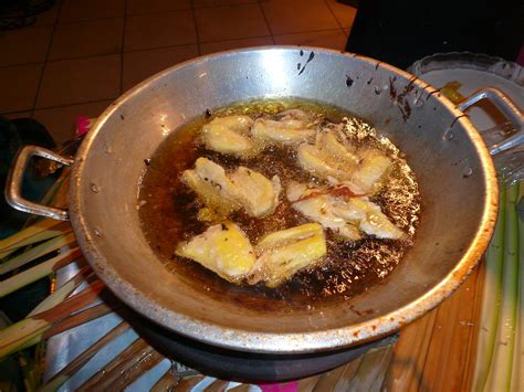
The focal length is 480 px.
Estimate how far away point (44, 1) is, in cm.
174.9
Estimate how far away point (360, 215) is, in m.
0.546
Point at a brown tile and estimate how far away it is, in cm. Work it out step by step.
Location: (80, 81)
Opposite edges: (39, 91), (119, 71)
Apparent size = sqrt((119 - 39)^2 + (91 - 71)^2) = 82 px
Physical size: about 23.9 cm
Distance = focal length * physical size / apparent size = 480 * 23.9 / 82 = 139.9 cm
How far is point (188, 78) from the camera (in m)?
0.663
